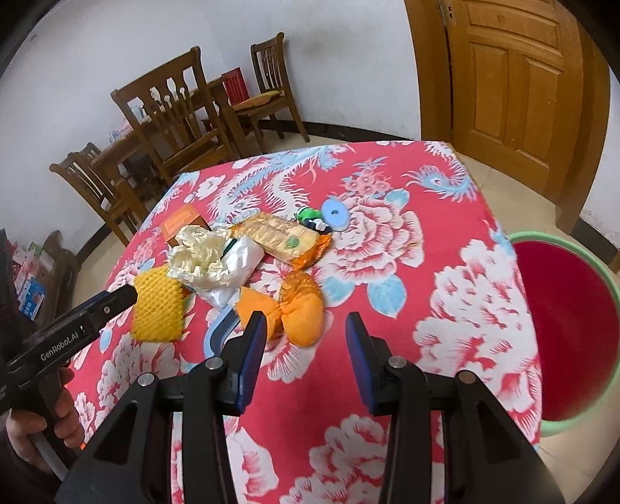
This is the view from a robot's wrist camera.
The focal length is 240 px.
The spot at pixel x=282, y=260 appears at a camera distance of 8.9 in.
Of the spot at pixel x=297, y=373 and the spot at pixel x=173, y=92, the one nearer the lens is the spot at pixel x=297, y=373.
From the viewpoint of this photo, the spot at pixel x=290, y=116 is 69.7 in away.
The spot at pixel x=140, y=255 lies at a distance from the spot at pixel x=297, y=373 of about 12.9 in.
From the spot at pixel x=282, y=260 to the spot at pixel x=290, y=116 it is 77.2 in.
